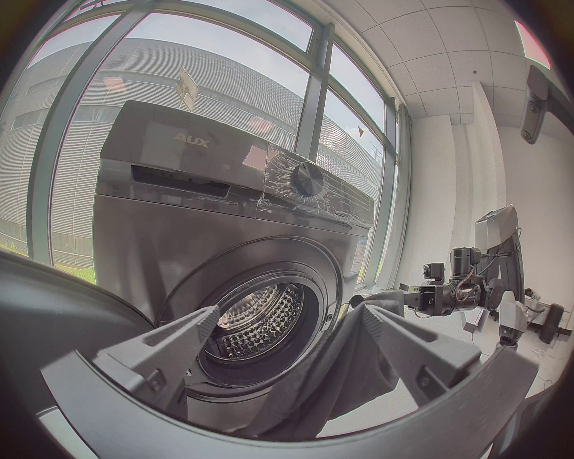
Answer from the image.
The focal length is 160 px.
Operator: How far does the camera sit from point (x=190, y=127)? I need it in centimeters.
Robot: 15.1 cm
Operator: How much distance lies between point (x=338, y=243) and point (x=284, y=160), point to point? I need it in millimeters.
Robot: 220 mm
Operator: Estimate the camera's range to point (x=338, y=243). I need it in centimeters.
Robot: 35.0 cm
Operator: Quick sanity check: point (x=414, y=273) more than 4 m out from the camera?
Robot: no
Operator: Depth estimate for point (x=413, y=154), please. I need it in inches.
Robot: 72.5 in
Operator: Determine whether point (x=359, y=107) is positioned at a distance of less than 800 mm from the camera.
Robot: no
